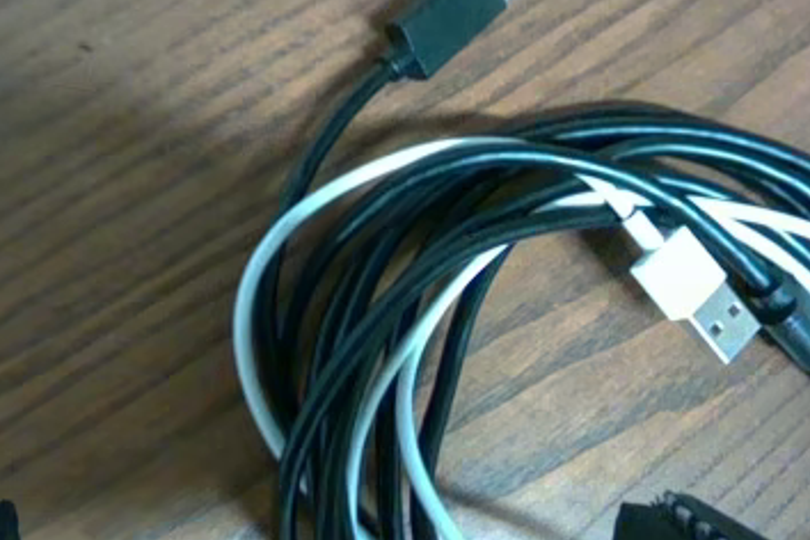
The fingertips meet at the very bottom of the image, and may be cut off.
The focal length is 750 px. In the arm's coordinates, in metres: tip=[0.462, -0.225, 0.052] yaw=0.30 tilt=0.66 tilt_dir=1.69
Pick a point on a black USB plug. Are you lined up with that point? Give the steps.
Black USB plug: pixel (456, 12)
Going straight down, the gripper lands at: (284, 500)
Gap right in the picture ~ 0.035 m
Gap up in the picture ~ 0.101 m
Picture right, in the arm's axes = (cos(yaw), sin(yaw)) = (cos(0.30), sin(0.30)) = (0.955, 0.296)
Picture up, in the arm's axes = (-sin(yaw), cos(yaw)) = (-0.296, 0.955)
Move = gap right * picture right + gap up * picture up = 0.035 * (0.955, 0.296) + 0.101 * (-0.296, 0.955) = (0.004, 0.107) m
New position = tip + move = (0.462, -0.225) + (0.004, 0.107) = (0.466, -0.118) m
Length of the move = sqrt(0.004**2 + 0.107**2) = 0.107 m
Lined up (within 0.02 m)? 0.107 >= 0.02, so no
